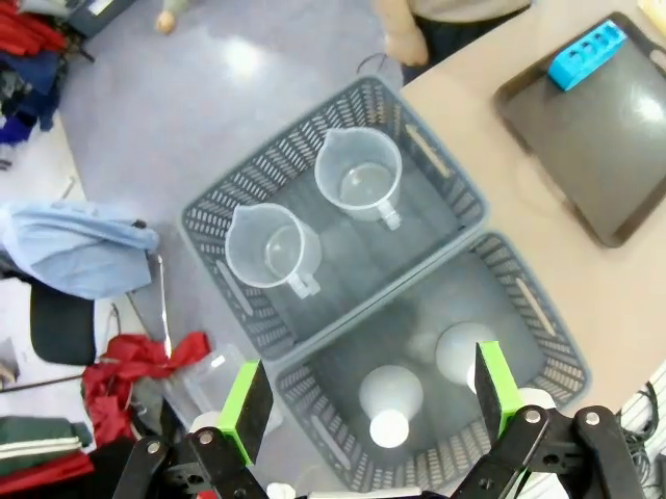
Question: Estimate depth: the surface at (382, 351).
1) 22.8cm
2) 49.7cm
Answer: 2

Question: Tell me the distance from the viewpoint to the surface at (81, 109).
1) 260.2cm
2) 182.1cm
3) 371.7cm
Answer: 2

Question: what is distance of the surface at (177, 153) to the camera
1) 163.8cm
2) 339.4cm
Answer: 1

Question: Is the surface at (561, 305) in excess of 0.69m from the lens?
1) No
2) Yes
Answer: 1

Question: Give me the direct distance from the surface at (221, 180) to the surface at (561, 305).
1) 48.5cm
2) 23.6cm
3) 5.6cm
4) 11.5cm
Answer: 1

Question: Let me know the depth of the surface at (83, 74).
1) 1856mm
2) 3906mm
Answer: 1

